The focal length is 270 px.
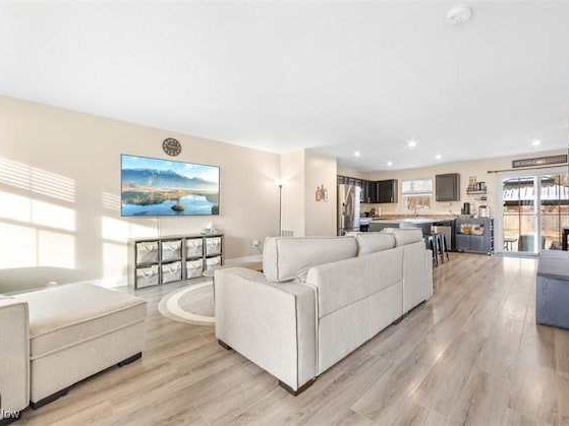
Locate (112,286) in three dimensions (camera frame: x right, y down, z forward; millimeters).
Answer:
(-2473, 1054, 3932)

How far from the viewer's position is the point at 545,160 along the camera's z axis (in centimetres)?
584

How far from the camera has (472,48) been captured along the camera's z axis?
2172 mm

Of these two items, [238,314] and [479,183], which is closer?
[238,314]

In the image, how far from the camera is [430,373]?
1.75m

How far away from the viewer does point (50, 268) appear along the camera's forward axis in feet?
11.2

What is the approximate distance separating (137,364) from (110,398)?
0.34m

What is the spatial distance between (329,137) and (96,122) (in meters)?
3.56

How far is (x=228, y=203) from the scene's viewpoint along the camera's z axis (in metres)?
5.32

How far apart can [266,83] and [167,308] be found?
2.66m

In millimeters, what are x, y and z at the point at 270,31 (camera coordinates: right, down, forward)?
(-105, -1366, 2020)

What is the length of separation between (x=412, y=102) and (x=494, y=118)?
1.54 meters

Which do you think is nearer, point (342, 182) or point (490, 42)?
point (490, 42)

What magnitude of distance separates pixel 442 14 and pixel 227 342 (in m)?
2.79

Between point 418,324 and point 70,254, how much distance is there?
422 cm

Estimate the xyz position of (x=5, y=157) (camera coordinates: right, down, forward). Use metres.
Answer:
(-3.19, -0.64, 3.15)

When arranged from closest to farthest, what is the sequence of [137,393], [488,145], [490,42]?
[137,393], [490,42], [488,145]

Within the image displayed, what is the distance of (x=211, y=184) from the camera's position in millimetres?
5007

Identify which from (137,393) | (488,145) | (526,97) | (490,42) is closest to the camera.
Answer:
(137,393)

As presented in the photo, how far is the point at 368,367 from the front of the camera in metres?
1.83

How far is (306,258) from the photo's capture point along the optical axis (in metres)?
1.78

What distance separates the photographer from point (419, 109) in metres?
3.46

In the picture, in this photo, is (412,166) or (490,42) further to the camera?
(412,166)
